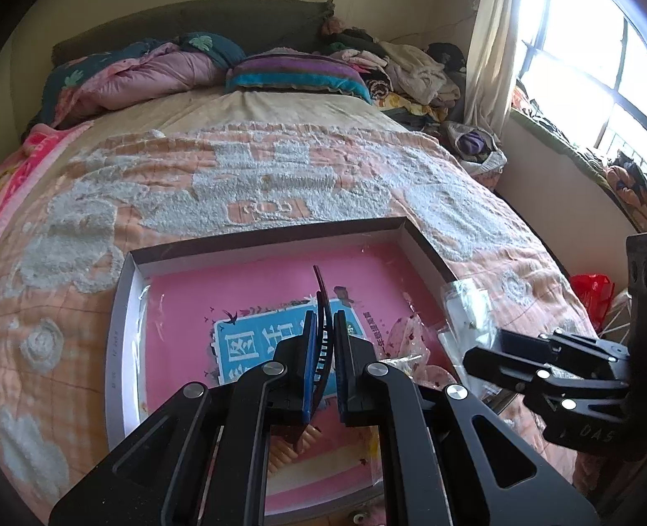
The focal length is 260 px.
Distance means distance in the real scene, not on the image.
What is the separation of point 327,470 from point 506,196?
6.058 ft

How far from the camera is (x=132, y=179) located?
31.3 cm

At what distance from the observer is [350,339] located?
3.78 inches

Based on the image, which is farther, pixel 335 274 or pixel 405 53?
pixel 405 53

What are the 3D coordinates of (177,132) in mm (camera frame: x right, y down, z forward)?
(-334, -296, 459)

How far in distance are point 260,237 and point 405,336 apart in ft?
0.510

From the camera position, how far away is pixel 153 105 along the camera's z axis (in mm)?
677

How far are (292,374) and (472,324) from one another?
0.115 meters

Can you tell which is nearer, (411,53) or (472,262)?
(472,262)

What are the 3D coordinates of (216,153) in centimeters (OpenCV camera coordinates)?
(-18.9, -19.2, 39.4)

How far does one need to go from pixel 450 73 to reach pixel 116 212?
202.3 cm

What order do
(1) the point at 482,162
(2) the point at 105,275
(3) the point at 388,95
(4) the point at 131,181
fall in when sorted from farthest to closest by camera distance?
1. (3) the point at 388,95
2. (1) the point at 482,162
3. (4) the point at 131,181
4. (2) the point at 105,275

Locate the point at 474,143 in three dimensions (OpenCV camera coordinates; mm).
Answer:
(853, -669, 1153)

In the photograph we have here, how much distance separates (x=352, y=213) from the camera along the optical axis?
1.105 feet

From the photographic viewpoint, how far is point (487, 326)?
0.136 metres

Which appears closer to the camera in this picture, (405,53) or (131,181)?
(131,181)

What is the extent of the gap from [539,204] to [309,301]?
1698 mm

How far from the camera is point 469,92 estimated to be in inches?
47.78

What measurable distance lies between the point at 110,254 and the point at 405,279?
0.336m

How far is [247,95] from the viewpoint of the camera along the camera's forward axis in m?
0.744

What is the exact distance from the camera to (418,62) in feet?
3.877

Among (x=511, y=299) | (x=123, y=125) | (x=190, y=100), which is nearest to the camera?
(x=511, y=299)

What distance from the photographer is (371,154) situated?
0.495 m
